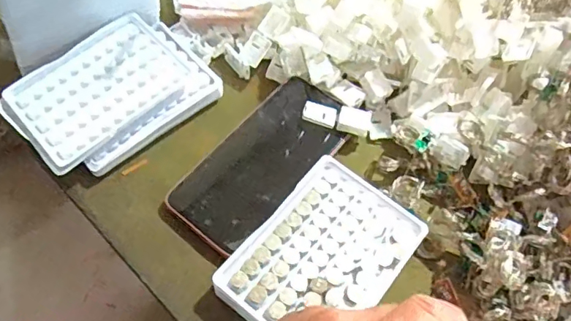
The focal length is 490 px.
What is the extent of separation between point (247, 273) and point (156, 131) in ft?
0.484

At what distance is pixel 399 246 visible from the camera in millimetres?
352

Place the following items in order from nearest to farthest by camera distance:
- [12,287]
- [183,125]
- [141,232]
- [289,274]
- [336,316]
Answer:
[336,316]
[289,274]
[141,232]
[183,125]
[12,287]

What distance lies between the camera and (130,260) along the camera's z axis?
36.6 cm

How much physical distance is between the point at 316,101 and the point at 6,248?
0.923m

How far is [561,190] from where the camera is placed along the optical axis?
35.9 cm

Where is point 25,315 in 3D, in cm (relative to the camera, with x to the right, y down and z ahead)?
(-53.0, 31.7, 99.4)

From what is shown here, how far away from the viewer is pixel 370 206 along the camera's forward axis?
1.203 ft

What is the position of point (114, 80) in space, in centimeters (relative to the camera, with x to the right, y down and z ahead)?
(-14.1, -6.6, 40.1)

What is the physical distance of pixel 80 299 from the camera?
1.035 meters

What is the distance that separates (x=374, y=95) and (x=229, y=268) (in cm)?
19.5

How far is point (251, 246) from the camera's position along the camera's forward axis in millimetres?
344

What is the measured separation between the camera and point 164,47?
0.425 m

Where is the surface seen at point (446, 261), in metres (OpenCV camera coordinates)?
(0.120, 0.075, 0.373)

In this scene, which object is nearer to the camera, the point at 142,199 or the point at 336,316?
the point at 336,316

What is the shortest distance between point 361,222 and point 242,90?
0.548 feet

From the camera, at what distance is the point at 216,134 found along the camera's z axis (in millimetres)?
409

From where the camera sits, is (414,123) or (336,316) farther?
(414,123)

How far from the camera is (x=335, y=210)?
0.363 meters

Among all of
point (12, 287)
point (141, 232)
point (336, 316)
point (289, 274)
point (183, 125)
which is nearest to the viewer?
point (336, 316)

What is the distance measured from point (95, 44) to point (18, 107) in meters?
0.082

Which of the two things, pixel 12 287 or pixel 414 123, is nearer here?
pixel 414 123

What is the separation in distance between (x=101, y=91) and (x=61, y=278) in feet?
2.571
